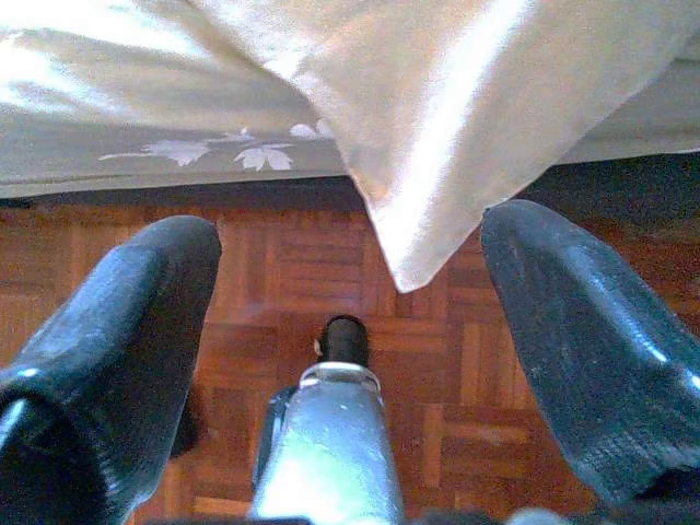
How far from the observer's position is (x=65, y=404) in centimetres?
5.4

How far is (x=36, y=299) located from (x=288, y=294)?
42.9cm

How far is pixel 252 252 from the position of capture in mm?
678

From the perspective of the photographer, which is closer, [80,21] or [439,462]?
[80,21]

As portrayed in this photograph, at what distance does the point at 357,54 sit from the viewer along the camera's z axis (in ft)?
0.58

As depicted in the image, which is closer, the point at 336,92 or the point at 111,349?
the point at 111,349

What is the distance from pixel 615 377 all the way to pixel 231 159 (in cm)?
35.8

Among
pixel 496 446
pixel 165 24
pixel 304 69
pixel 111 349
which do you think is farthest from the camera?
pixel 496 446

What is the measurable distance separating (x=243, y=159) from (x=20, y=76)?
158 mm

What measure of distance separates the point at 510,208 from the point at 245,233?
615mm

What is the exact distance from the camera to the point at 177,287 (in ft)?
0.24

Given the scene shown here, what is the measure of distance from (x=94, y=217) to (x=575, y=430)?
77.7 cm

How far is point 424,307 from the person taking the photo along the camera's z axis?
653 millimetres

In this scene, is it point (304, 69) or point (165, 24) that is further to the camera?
point (165, 24)

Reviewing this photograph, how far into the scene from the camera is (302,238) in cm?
66.7

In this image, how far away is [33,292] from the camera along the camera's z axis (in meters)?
0.73

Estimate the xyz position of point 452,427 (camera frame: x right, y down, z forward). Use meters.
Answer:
(0.159, 0.253, 0.655)

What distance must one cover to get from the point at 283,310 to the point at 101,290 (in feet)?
2.04

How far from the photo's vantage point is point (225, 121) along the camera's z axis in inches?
11.19

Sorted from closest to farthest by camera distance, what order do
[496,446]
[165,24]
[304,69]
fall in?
[304,69] < [165,24] < [496,446]

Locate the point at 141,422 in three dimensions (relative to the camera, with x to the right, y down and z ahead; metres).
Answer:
(-0.030, 0.025, 0.065)

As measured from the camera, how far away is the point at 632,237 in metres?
0.62

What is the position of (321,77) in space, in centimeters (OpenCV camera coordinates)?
(-1.1, -7.8, 18.9)
